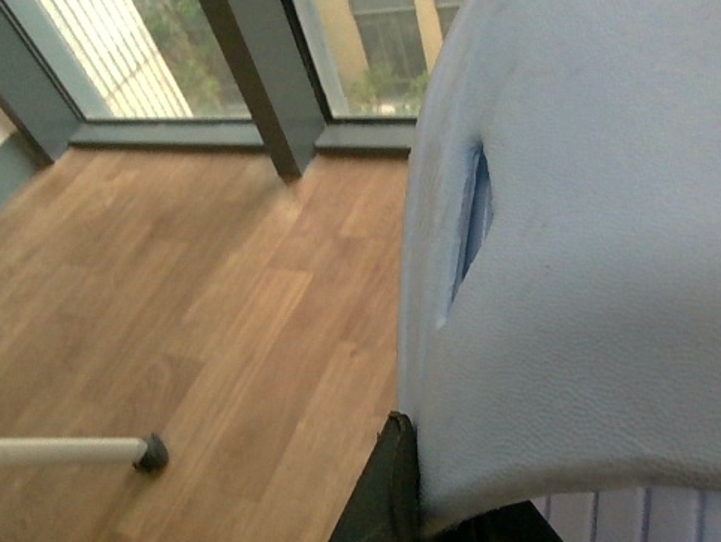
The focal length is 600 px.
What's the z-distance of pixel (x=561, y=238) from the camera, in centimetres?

7.1 centimetres

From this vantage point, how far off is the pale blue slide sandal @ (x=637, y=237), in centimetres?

6.7 centimetres

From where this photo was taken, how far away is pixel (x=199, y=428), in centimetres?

89.8 centimetres

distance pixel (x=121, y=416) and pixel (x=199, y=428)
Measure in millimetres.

155 millimetres

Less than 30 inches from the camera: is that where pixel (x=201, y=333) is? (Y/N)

N

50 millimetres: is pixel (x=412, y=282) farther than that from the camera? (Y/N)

Y

